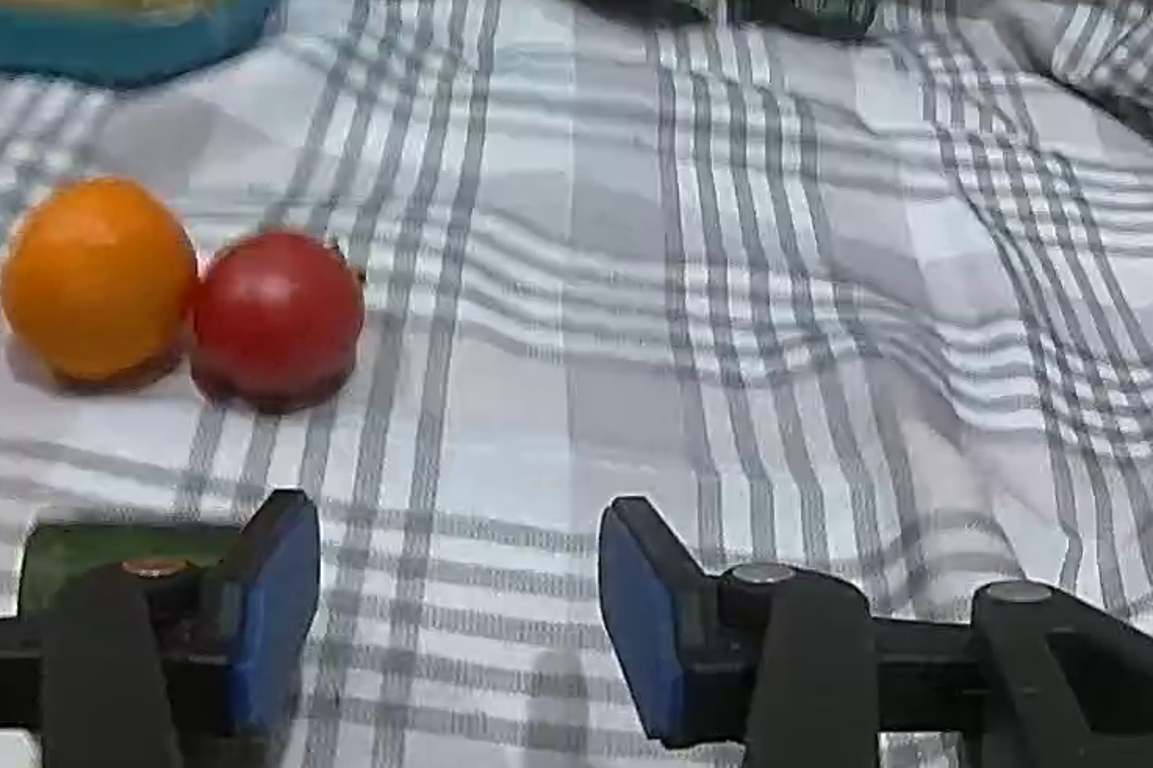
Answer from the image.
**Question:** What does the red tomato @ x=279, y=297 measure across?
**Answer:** 34mm

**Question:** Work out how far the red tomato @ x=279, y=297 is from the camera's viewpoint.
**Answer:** 227mm

